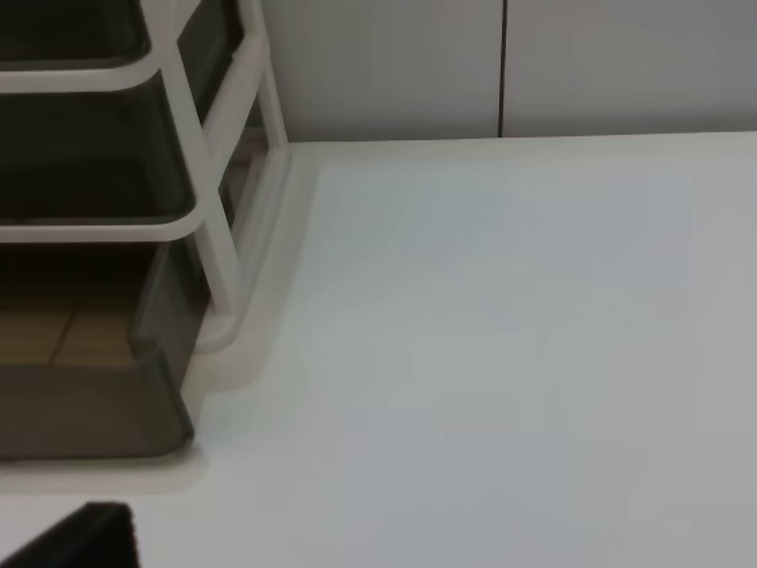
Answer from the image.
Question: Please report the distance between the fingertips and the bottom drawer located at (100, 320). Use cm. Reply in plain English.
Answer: That's about 40.2 centimetres.

